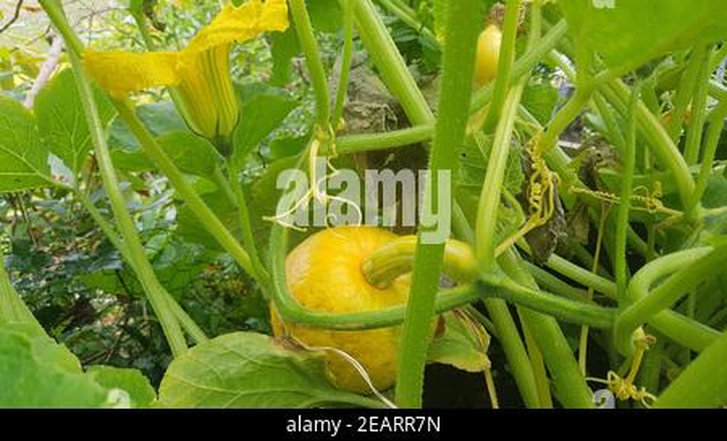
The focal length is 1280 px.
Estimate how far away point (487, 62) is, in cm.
141.4
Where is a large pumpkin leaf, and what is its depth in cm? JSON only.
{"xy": [247, 375], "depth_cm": 111.4}
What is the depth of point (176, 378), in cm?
108.8
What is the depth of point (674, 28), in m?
0.983
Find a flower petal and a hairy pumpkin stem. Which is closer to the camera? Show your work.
Flower petal: pixel (133, 70), depth ≈ 103.8 cm
Hairy pumpkin stem: pixel (404, 262), depth ≈ 117.3 cm
Comparison: 103.8 < 117.3
Closer: flower petal
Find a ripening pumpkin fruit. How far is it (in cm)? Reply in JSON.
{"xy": [343, 294], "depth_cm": 118.1}
